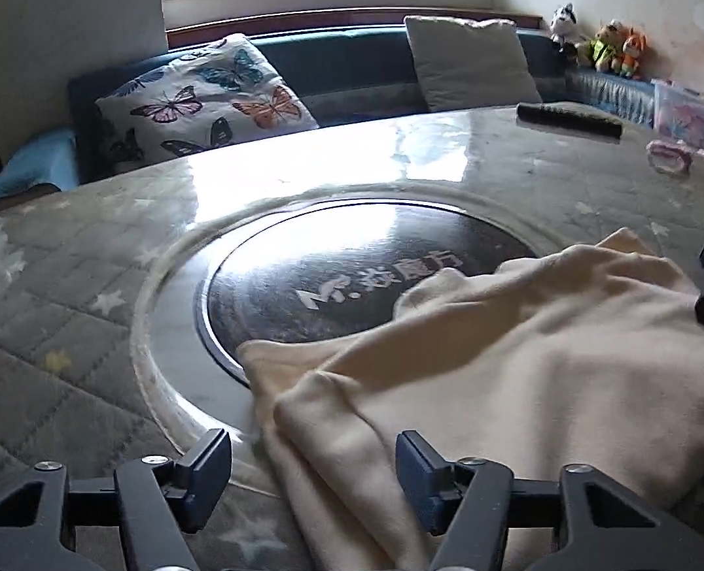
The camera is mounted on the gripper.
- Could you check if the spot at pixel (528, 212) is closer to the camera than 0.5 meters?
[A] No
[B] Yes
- [B] Yes
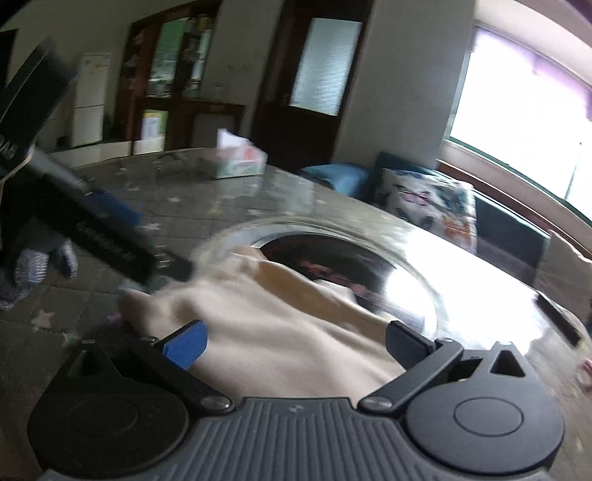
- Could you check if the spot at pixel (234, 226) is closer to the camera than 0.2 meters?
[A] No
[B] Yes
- [A] No
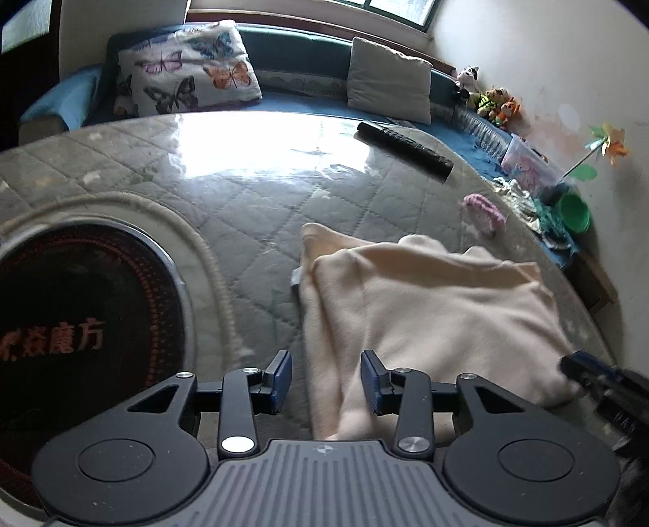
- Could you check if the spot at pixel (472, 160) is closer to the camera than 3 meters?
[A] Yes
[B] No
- [A] Yes
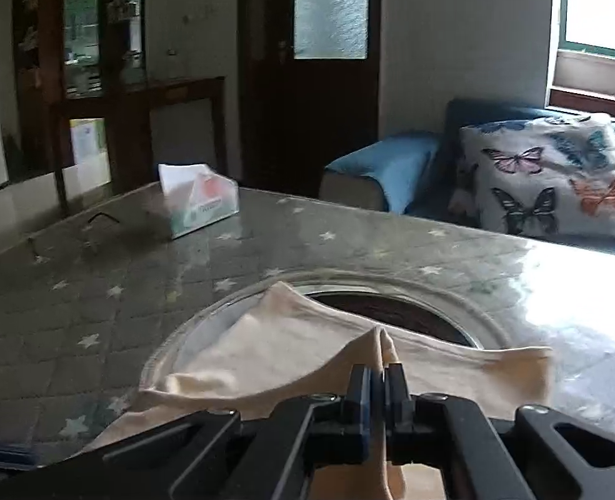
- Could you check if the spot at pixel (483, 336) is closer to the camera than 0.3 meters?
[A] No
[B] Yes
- [A] No
